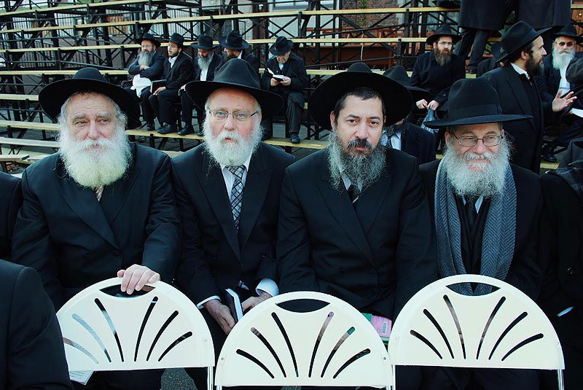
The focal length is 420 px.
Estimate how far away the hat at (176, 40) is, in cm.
517.5
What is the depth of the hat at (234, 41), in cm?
498.7
